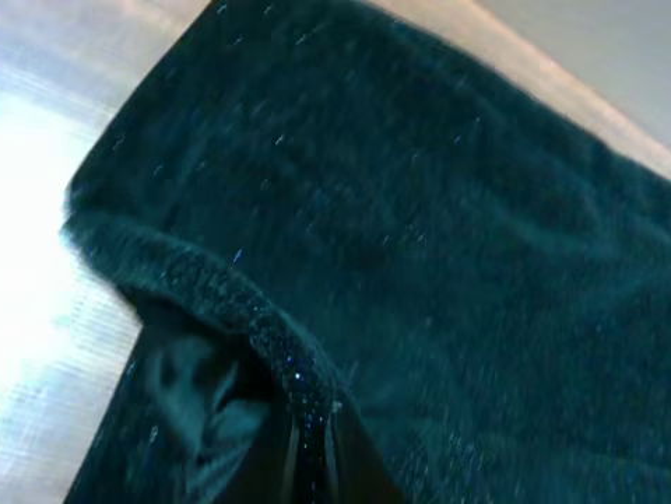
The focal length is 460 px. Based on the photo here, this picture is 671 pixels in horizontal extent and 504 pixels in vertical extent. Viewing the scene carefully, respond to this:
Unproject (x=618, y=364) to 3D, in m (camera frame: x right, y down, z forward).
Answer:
(0.203, 0.081, 0.331)

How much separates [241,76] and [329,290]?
0.131 meters

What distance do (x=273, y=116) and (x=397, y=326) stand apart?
0.451 feet

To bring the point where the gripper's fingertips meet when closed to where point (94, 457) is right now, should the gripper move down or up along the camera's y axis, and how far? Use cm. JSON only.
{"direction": "down", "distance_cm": 5.1}

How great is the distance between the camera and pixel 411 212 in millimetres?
279

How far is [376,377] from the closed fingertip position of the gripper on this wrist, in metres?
0.147

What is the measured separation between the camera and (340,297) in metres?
0.243

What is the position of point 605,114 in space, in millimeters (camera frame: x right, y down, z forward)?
(262, -134, 447)

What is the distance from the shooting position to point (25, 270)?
0.189 meters

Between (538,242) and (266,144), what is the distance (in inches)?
7.78

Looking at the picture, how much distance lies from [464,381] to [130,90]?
244 mm

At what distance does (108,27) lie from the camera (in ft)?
0.780

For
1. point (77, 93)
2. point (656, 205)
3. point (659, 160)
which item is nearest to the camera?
point (77, 93)

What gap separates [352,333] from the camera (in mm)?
238

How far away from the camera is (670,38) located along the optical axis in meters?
0.385

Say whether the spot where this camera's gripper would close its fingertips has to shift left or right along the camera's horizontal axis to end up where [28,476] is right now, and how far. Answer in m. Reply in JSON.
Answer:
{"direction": "left", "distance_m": 0.116}

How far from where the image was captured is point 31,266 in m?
0.191

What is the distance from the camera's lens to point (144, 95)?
0.762 ft

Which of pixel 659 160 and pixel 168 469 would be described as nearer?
pixel 168 469

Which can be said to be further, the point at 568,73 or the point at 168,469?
the point at 568,73

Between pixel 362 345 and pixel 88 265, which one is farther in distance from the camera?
pixel 362 345

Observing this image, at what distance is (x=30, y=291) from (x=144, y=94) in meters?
0.114

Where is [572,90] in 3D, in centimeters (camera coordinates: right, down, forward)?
(22.1, -15.1, 43.1)

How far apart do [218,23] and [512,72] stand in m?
0.259

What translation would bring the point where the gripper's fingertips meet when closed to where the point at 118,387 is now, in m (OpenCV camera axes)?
(-0.090, 0.025, 0.098)

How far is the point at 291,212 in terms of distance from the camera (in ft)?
0.808

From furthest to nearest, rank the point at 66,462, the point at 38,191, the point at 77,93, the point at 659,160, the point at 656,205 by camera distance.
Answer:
the point at 659,160
the point at 656,205
the point at 77,93
the point at 38,191
the point at 66,462
